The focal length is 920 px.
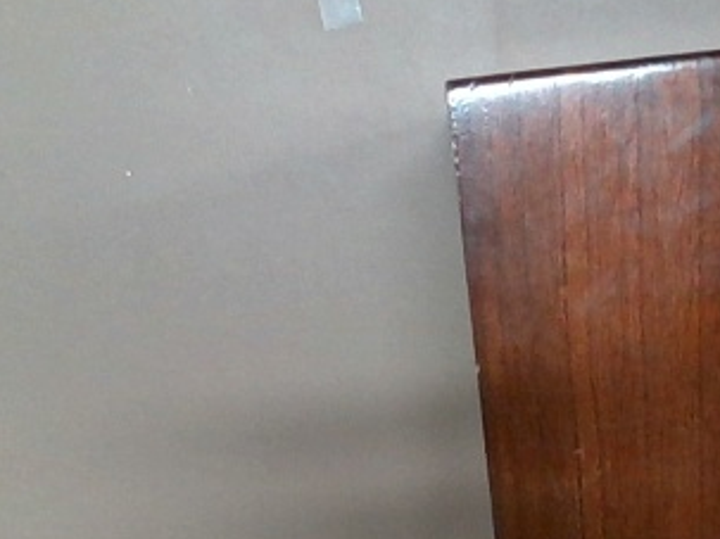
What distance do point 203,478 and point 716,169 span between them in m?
0.391

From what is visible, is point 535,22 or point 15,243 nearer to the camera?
point 535,22

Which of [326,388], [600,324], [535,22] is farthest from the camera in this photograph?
[326,388]

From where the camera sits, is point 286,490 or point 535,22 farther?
point 286,490

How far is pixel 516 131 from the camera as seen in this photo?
35.4 cm

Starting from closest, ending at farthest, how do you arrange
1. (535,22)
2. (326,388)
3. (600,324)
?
(600,324) < (535,22) < (326,388)

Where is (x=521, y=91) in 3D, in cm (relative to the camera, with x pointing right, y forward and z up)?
(6.2, 35.3, 6.8)

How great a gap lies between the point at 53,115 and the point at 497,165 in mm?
341

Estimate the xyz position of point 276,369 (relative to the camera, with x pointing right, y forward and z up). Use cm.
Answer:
(-5.2, 59.1, -6.4)

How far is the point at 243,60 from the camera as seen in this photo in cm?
57.3

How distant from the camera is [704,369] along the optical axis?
0.355 m

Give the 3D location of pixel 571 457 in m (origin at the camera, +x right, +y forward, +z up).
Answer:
(0.085, 0.363, -0.076)

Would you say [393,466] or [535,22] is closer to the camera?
[535,22]

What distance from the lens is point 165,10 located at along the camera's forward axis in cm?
57.5

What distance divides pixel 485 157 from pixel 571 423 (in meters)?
0.111

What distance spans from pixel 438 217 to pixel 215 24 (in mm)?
179

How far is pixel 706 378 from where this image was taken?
355 mm

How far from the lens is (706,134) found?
13.65 inches

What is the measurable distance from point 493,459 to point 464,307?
21.5cm

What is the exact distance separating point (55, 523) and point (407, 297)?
0.278m

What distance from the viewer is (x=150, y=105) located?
22.91 inches

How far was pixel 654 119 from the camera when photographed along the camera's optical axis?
0.348m

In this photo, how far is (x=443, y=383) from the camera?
58.0 centimetres
